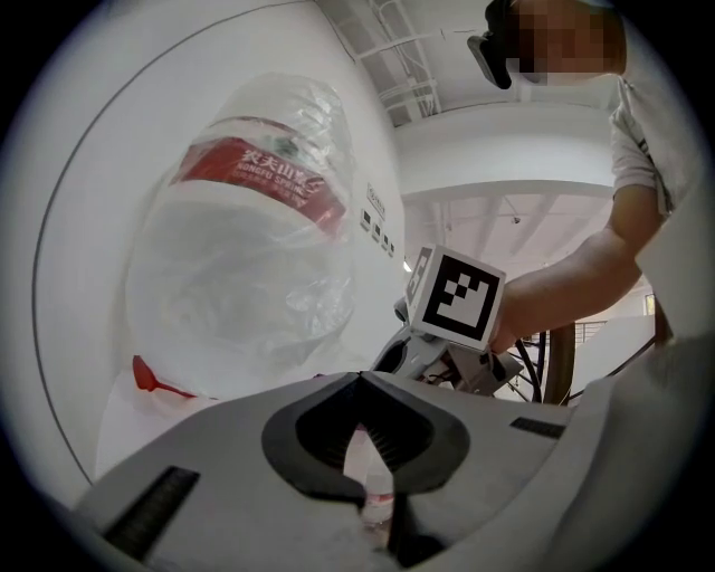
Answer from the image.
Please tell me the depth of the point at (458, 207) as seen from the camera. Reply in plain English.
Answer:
The depth is 3.15 meters.
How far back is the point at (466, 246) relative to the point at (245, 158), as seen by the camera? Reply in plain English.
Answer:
It's 4.65 meters farther away.
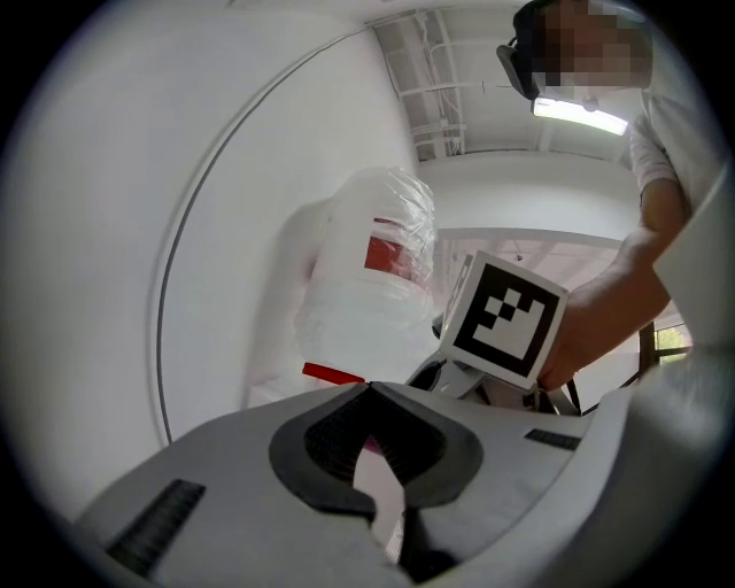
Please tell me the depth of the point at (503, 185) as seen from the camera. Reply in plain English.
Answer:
The depth is 1.55 meters.
